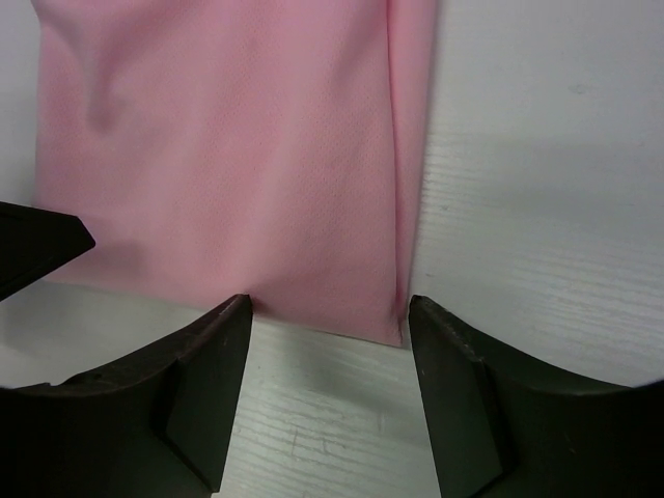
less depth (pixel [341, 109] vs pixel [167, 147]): Pixel [341, 109]
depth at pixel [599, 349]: 13 centimeters
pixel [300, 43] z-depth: 15 centimeters
